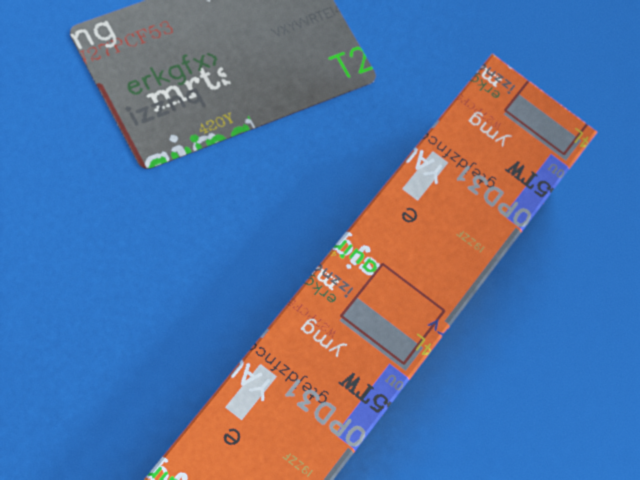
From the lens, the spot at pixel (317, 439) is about 0.544 m away.
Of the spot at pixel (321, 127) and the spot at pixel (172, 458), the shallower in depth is the spot at pixel (172, 458).
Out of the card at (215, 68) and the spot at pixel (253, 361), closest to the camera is the spot at pixel (253, 361).
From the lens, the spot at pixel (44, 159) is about 0.608 m away.
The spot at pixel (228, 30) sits 0.640 m from the camera.
